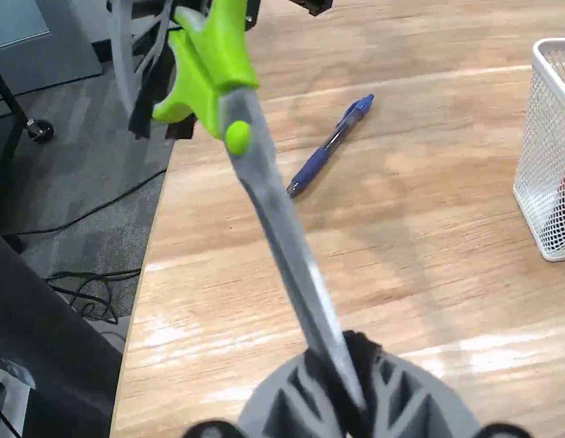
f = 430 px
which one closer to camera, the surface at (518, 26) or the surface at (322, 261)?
The surface at (322, 261).
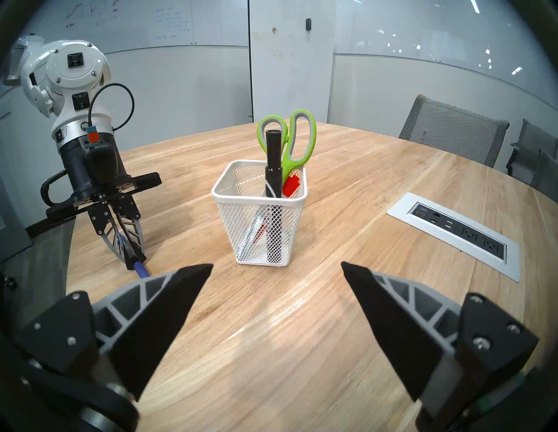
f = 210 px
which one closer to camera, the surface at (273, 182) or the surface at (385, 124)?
The surface at (273, 182).
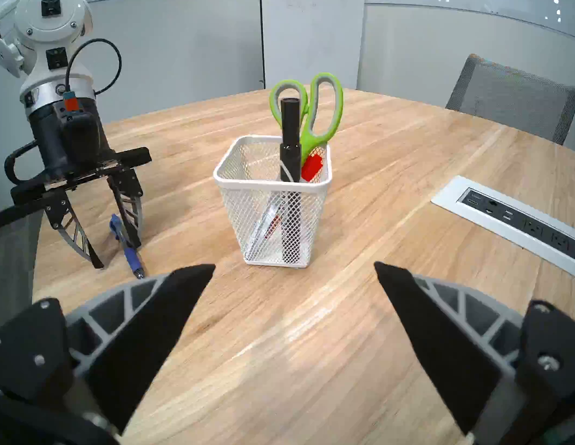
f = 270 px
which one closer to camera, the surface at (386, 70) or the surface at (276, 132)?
The surface at (276, 132).
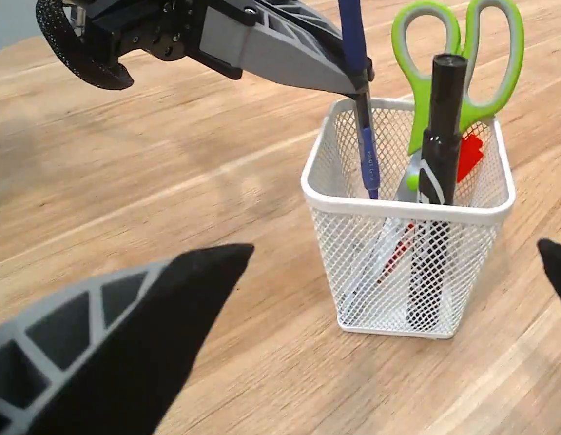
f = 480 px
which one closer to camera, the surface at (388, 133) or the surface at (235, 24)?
The surface at (235, 24).
